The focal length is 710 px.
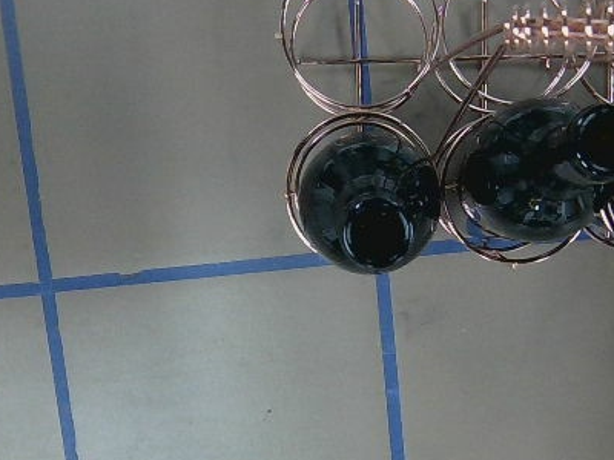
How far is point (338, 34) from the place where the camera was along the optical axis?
0.502 meters

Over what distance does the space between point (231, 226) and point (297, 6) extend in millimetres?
160

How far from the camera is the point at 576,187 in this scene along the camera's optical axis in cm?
30.4

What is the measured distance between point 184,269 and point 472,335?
0.214 m

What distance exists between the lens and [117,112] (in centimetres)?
51.7

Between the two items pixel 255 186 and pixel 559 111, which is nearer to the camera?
pixel 559 111

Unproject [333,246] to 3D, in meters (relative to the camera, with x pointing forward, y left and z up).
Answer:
(0.334, -0.013, -0.008)

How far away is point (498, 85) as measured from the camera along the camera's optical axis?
19.53 inches

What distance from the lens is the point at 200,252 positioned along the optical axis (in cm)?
52.0

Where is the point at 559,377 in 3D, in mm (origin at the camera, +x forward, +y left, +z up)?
(505, -185, -109)

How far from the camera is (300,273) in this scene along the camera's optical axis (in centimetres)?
51.5

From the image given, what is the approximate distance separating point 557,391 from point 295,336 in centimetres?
19.7

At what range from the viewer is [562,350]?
1.650 ft

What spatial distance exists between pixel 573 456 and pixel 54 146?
17.35 inches

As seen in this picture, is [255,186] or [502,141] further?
[255,186]

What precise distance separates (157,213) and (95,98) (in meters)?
0.091

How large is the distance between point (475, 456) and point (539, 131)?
0.951ft

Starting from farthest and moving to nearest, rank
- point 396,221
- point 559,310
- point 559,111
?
point 559,310
point 559,111
point 396,221

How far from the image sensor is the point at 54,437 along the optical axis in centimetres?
53.8

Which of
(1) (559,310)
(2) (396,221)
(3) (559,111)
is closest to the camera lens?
(2) (396,221)

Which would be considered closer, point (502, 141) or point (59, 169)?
point (502, 141)

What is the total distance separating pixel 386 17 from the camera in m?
0.499

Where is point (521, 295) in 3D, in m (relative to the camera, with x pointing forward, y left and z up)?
(0.502, -0.155, -0.047)
